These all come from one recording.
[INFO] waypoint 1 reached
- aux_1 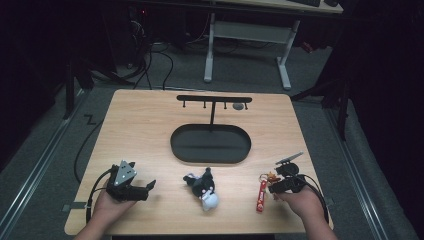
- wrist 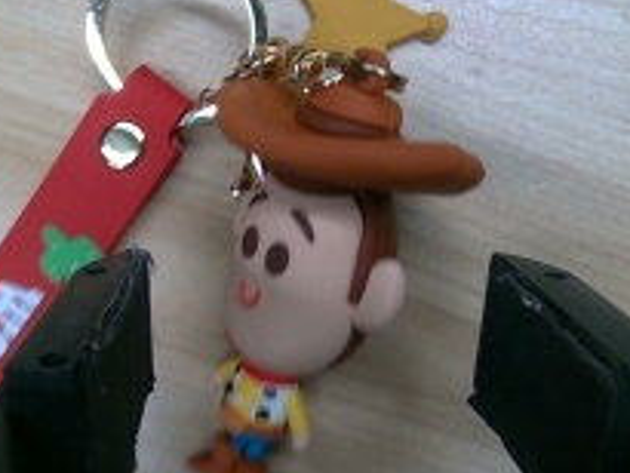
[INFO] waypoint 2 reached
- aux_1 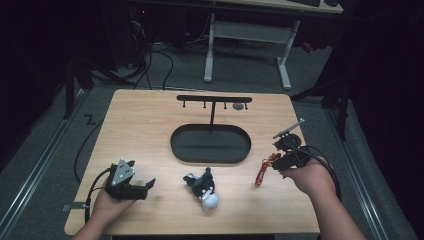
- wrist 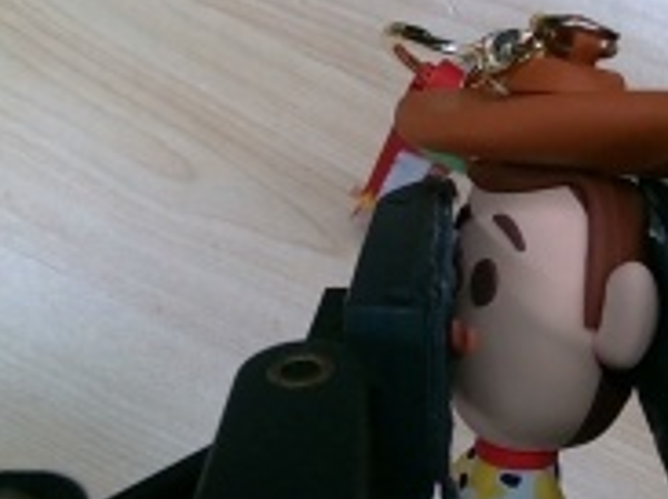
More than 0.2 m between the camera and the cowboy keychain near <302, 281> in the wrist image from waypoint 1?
No.
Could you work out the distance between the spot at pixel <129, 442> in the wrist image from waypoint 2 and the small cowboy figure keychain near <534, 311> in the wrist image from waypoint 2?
0.192 m.
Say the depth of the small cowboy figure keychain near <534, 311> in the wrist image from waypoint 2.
0.087 m.
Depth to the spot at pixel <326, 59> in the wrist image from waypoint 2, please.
0.241 m.
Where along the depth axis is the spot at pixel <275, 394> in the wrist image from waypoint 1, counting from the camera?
0.109 m.
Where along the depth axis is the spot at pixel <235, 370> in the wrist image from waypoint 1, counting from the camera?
0.110 m.
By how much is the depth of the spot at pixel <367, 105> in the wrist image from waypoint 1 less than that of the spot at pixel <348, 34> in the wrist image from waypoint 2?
0.157 m.
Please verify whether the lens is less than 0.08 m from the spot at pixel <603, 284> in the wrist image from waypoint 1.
No.
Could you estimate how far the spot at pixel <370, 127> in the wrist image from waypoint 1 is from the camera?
0.082 m.
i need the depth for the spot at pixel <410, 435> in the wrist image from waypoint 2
0.079 m.
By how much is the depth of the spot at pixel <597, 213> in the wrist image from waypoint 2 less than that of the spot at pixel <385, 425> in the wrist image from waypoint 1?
0.037 m.
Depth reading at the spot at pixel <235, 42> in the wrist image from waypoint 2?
0.244 m.
